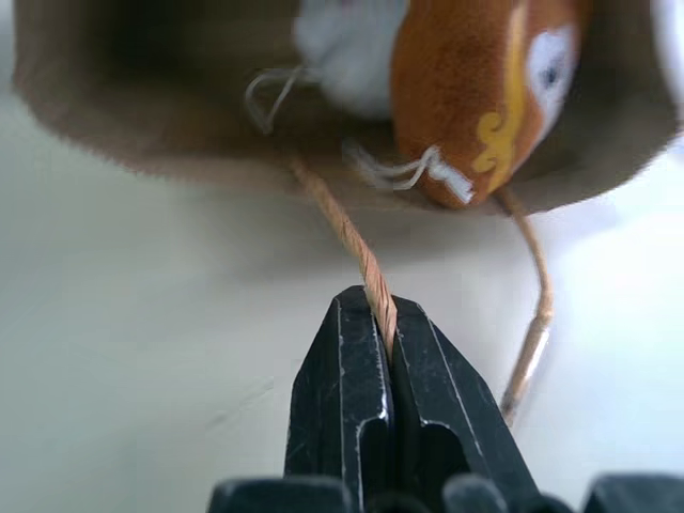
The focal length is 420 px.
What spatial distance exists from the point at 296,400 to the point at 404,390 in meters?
0.017

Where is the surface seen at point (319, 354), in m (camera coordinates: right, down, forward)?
(-0.003, 0.016, 0.070)

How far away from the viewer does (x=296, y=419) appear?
62 millimetres

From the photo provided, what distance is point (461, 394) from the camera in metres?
0.063

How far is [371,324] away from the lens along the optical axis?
73mm

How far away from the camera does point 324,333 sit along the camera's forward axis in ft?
0.240

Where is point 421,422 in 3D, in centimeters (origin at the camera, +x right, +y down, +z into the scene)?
(1.2, 2.3, 5.9)

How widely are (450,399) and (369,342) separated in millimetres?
15

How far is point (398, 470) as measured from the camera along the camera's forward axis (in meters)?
0.062

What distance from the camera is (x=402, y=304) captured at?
0.080 metres

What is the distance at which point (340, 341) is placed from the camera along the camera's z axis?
0.069 m

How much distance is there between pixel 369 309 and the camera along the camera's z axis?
0.253 feet

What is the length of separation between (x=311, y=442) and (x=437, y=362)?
2.3cm
